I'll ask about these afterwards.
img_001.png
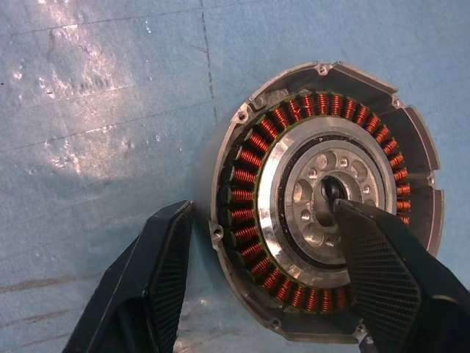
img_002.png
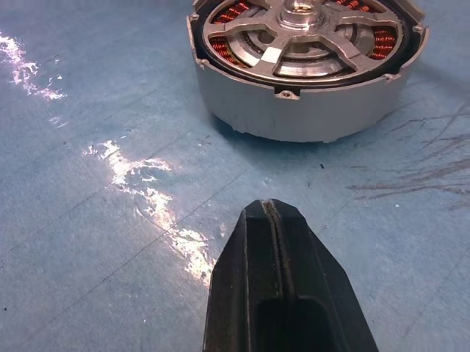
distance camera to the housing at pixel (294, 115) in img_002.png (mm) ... 101
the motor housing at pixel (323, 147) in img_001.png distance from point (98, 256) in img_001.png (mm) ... 86
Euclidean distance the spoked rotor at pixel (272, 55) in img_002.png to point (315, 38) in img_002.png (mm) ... 21
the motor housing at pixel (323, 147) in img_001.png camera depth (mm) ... 102
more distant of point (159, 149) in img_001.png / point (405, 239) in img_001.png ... point (159, 149) in img_001.png
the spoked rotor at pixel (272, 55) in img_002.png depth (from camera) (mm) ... 110
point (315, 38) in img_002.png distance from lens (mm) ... 115
